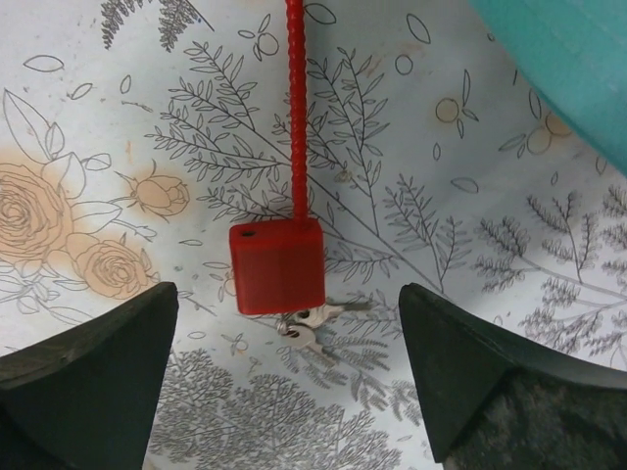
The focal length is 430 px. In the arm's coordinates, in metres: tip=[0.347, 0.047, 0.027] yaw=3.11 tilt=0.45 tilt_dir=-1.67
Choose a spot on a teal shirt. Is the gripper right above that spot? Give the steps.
Teal shirt: pixel (616, 88)
Where the gripper would land: (287, 284)
Gap right in the image ≈ 0.062 m
Gap up in the image ≈ 0.071 m
Image right, in the arm's axes = (cos(yaw), sin(yaw)) = (cos(3.11), sin(3.11)) = (-1.000, 0.032)
Image up, in the arm's axes = (-sin(yaw), cos(yaw)) = (-0.032, -1.000)
Move = gap right × image right + gap up × image up = 0.062 × (-1.000, 0.032) + 0.071 × (-0.032, -1.000) = (-0.064, -0.069) m
Goal = tip + move = (0.347, 0.047) + (-0.064, -0.069) = (0.283, -0.022) m
Length of the move = √((-0.064)² + (-0.069)²) = 0.094 m
Lined up (within 0.02 m)? 0.094 ≥ 0.02, so no
